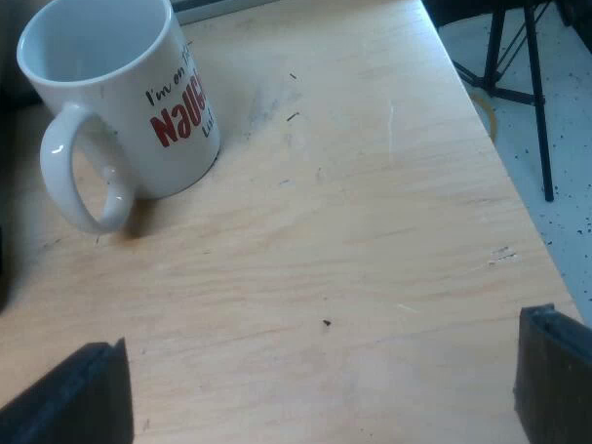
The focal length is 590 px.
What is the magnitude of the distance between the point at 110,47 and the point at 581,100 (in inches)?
48.97

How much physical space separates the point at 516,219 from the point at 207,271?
168mm

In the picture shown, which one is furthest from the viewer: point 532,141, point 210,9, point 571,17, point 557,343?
point 571,17

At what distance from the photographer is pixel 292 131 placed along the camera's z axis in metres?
0.375

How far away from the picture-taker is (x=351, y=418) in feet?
0.887

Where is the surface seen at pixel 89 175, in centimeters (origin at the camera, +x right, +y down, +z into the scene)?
(-13.2, -3.0, 38.5)

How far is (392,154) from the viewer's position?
35.1 cm

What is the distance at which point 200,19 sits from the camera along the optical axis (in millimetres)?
447

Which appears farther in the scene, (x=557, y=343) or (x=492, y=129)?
(x=492, y=129)

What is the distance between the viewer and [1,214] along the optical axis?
0.374 meters

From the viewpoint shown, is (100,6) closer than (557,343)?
No

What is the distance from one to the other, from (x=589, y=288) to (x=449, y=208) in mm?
889

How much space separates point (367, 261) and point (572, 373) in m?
0.227

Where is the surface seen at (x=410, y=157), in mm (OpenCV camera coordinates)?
(67, -38, 348)

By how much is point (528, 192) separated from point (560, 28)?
20.44 inches

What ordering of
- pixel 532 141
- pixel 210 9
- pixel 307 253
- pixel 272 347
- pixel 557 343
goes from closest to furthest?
pixel 557 343, pixel 272 347, pixel 307 253, pixel 210 9, pixel 532 141

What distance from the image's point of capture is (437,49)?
0.395 m

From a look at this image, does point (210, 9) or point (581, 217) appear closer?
point (210, 9)

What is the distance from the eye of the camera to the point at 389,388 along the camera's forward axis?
0.902ft

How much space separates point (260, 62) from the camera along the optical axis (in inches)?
16.34

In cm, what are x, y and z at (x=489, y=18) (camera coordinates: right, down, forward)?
(49.0, -51.8, 153.0)

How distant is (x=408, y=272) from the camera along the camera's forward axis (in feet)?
1.006

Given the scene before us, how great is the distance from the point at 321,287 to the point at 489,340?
0.086 metres
